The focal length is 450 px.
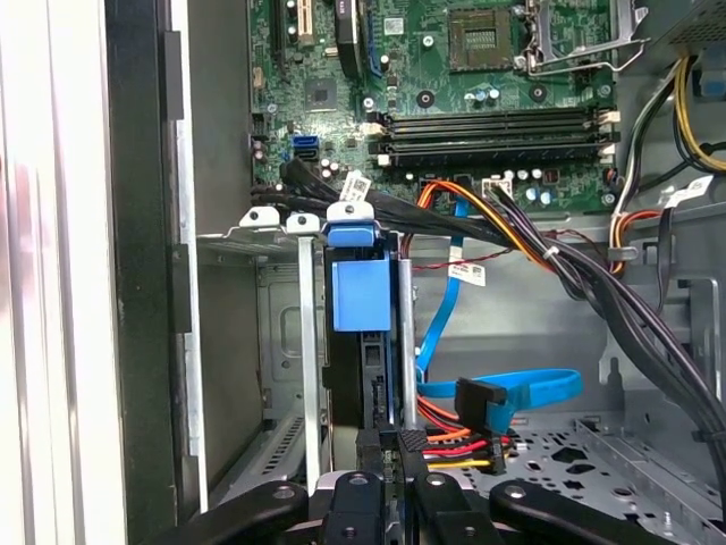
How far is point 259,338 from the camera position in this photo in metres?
0.328

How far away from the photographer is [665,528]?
0.631 ft

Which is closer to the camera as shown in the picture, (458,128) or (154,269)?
(154,269)

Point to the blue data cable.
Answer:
[516,391]

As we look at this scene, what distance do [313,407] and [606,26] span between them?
0.310 meters

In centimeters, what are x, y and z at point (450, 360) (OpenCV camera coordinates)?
(6.5, 6.0, 32.5)

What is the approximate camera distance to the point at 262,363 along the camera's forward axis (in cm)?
32.7

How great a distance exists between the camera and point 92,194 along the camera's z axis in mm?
341

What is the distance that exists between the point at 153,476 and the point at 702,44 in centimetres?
37.2

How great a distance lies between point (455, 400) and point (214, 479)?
0.118 meters

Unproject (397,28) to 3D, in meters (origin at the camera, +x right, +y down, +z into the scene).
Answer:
(0.026, -0.171, 0.308)

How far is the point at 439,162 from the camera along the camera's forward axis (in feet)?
0.971

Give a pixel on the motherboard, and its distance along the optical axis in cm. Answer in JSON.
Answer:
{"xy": [478, 68], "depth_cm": 30.3}

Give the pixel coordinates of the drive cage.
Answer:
(243,244)

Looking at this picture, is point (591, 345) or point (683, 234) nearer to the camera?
point (683, 234)

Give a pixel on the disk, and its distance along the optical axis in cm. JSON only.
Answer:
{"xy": [362, 342], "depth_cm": 17.3}

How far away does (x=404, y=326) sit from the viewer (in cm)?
17.8

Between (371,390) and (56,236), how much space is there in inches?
11.92

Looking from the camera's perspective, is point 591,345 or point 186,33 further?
point 591,345

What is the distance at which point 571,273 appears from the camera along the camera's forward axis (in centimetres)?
24.6

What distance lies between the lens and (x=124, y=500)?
0.517 ft
